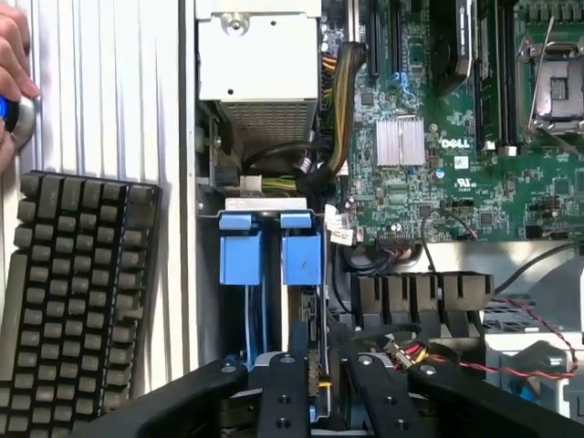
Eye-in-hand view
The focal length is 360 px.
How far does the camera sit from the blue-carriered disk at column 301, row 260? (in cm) approx. 20 centimetres
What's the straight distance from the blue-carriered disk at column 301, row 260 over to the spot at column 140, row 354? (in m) approx. 0.23 metres
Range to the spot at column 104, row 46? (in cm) approx. 36 centimetres
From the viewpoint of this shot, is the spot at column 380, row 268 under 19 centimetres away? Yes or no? no
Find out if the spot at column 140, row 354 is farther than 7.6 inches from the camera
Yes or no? yes
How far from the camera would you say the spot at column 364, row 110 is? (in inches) approx. 13 inches
